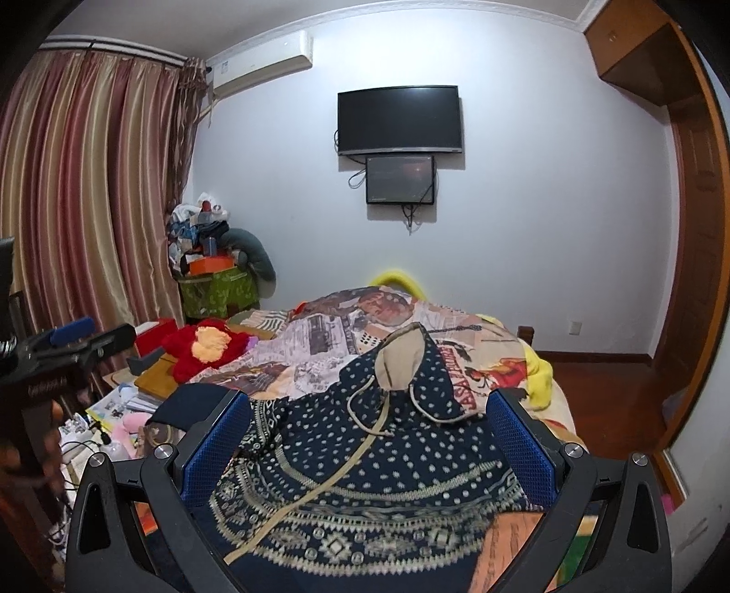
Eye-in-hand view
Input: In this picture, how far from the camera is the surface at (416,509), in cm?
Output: 26.5 cm or so.
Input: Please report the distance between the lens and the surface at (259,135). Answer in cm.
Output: Looks like 160.6 cm.
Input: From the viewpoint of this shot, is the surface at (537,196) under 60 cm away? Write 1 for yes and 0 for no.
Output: 0
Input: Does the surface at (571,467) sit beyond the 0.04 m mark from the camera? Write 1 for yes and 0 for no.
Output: 1
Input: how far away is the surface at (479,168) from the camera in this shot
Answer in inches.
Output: 53.8 in or so.
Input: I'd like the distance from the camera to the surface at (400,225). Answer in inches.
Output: Around 63.0 in.
